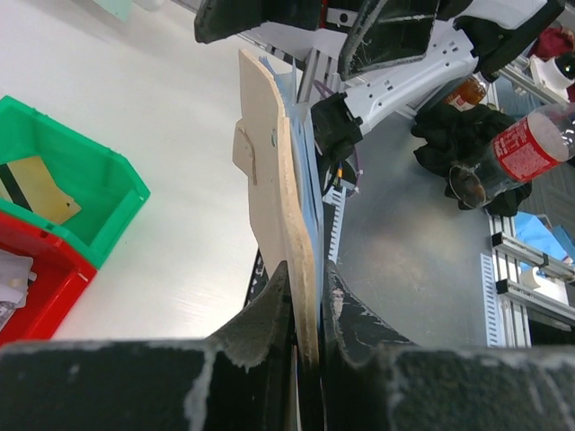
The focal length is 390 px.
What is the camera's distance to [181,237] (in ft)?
1.797

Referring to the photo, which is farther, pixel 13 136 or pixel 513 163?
pixel 513 163

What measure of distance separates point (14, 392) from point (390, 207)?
743 mm

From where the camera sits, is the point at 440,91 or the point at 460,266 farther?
the point at 440,91

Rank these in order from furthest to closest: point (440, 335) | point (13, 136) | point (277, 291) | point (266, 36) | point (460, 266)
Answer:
1. point (266, 36)
2. point (460, 266)
3. point (440, 335)
4. point (13, 136)
5. point (277, 291)

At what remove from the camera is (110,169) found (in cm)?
48.8

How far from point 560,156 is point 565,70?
0.824 m

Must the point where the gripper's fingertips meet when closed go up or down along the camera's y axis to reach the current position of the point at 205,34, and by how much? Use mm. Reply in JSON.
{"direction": "up", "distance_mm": 123}

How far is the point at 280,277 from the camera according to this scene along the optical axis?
118 millimetres

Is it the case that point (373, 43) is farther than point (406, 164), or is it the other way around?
point (406, 164)

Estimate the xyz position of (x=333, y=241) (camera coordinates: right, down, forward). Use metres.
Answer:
(0.078, 0.044, 0.650)

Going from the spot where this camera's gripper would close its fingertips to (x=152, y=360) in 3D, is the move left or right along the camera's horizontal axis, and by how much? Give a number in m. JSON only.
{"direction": "left", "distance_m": 0.019}

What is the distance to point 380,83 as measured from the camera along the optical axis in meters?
0.555

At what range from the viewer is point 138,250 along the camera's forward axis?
516mm

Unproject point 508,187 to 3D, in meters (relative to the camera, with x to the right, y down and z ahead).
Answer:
(0.437, -0.056, 0.736)

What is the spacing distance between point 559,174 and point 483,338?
283.0cm

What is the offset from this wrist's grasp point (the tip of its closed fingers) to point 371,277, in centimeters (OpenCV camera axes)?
(13.5, 8.7, 50.3)

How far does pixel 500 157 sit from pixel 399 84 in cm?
29.3

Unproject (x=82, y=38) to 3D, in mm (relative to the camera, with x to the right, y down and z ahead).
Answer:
(-316, -274, 618)

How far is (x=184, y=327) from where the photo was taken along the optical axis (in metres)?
0.498

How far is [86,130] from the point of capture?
557 millimetres

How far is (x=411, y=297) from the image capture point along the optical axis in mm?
669

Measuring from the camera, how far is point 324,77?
81.2cm

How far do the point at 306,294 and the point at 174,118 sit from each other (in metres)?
0.583

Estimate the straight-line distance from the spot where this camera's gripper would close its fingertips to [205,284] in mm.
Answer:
408

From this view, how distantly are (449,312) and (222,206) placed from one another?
449 mm

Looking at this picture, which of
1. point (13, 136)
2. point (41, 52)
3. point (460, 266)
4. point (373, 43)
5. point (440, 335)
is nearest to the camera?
point (373, 43)
